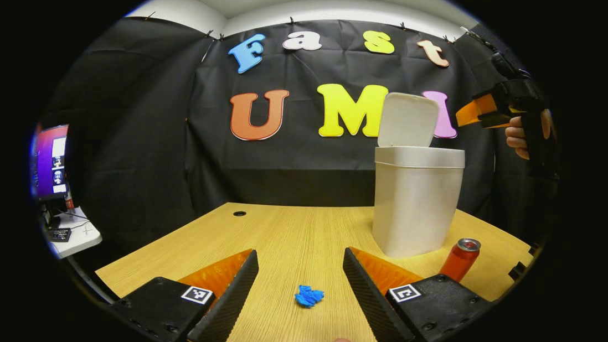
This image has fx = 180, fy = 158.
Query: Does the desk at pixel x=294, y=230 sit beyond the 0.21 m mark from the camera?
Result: yep
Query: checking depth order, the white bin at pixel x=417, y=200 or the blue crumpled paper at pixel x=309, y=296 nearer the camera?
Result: the blue crumpled paper
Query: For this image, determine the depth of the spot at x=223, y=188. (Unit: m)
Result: 0.825 m
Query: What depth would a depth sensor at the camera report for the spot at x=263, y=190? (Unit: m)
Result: 0.801 m
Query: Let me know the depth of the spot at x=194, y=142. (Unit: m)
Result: 0.807 m
